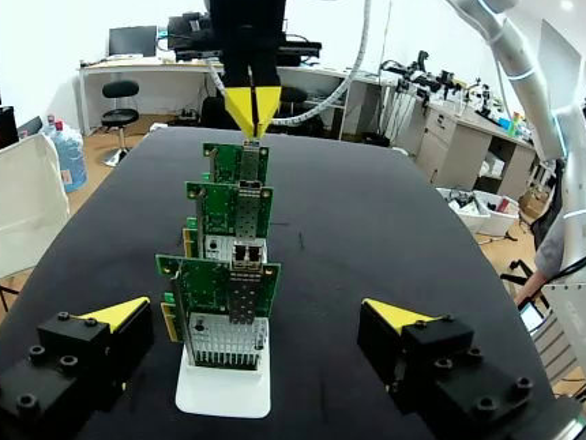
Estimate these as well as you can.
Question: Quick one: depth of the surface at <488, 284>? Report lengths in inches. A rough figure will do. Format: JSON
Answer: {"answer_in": 15}

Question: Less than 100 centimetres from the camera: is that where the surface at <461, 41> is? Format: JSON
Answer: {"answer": false}

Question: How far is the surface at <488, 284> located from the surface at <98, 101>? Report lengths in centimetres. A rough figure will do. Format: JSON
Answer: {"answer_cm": 324}

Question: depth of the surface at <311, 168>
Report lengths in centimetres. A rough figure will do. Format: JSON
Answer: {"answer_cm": 59}

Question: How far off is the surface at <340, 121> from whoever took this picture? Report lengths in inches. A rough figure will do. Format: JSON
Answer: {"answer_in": 108}

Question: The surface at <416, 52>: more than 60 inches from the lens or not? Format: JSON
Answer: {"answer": true}

